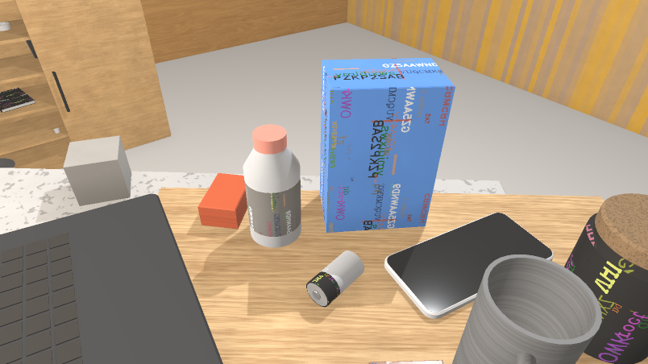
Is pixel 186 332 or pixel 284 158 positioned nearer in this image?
pixel 186 332

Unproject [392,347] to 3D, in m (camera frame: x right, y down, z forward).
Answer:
(0.055, 0.132, 0.339)

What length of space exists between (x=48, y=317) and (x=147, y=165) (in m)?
1.641

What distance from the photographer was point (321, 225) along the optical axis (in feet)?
1.485

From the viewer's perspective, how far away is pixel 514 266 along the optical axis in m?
0.289

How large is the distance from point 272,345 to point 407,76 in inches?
9.94

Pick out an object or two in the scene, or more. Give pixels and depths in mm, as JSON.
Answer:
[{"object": "block", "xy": [224, 202], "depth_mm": 439}, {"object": "box", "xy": [380, 141], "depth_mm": 383}, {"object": "phone", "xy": [459, 262], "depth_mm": 402}, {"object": "bottle", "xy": [272, 188], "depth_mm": 382}]

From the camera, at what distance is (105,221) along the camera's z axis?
43.6cm

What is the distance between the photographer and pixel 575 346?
0.234 metres

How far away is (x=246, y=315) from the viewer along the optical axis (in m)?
0.361

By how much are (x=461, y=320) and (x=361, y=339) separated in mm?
88

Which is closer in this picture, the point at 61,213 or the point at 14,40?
the point at 61,213

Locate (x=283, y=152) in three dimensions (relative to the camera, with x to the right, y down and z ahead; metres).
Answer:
(-0.036, -0.026, 0.380)

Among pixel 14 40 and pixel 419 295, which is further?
pixel 14 40

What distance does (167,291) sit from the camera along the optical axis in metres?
0.366

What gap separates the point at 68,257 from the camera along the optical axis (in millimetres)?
395

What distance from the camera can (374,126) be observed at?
1.225 feet

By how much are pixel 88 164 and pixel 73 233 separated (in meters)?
0.074
